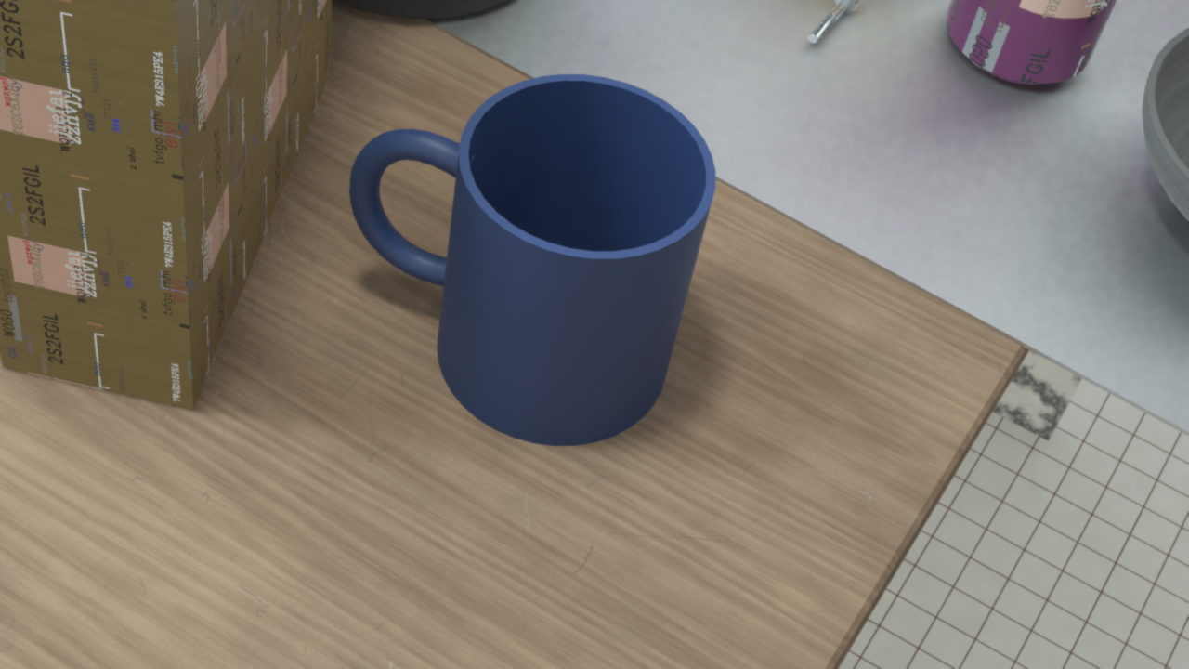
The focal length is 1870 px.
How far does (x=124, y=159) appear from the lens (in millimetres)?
519

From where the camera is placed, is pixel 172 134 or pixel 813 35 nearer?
pixel 172 134

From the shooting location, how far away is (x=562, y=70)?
0.73 metres

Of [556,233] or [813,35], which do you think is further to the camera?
[813,35]

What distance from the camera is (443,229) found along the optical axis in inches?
26.29

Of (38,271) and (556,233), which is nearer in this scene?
(38,271)

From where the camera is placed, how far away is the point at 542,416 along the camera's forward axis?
60.1 cm

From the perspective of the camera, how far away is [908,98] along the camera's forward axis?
2.445 ft

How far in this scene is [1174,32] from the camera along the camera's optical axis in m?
0.80

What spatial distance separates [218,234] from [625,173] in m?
0.13

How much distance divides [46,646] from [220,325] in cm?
12.3

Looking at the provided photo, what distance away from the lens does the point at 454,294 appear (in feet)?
1.94

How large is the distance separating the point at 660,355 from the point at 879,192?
0.490 ft

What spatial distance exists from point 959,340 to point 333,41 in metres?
0.26

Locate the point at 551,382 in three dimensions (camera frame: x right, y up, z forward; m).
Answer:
(-0.014, -0.015, 0.588)

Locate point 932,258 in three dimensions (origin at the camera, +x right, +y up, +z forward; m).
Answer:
(0.124, 0.028, 0.689)

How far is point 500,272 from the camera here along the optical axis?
0.56 m

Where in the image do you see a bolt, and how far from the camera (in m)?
(832,18), 0.761 m
